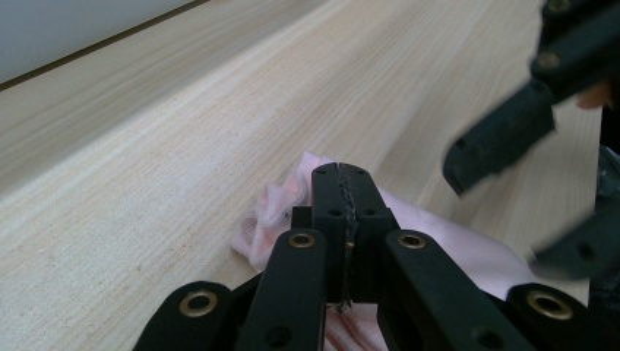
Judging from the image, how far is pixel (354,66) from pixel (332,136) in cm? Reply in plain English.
I'd say 5.7 centimeters.
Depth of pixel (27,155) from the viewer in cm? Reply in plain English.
About 11.5 centimeters.
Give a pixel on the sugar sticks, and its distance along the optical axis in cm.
I can't find the sugar sticks in this picture.
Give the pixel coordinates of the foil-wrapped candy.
There isn't a foil-wrapped candy in this view.
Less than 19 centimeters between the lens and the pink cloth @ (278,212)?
yes
